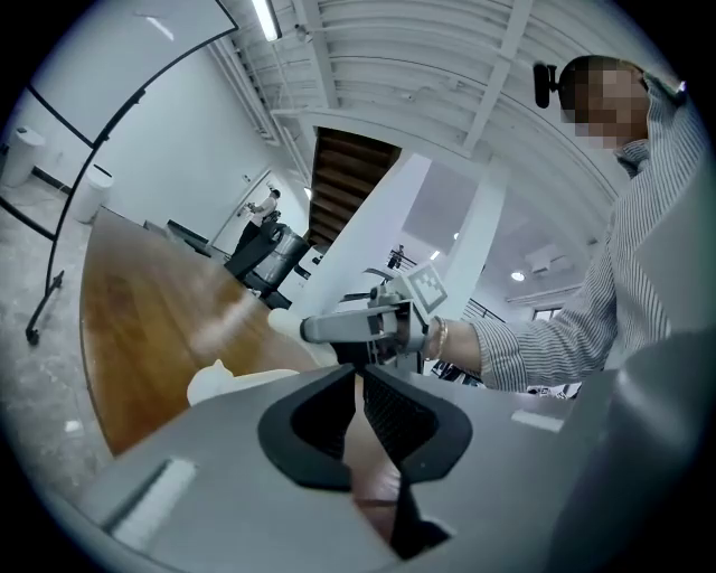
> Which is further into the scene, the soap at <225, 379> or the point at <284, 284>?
The point at <284, 284>.
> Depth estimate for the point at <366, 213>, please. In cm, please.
141.9 cm.
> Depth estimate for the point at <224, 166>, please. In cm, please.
215.5 cm.
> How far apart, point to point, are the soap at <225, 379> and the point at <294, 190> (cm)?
486.8 cm.
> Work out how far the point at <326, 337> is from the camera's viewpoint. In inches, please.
6.9 in.
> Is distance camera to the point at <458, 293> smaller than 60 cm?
No.
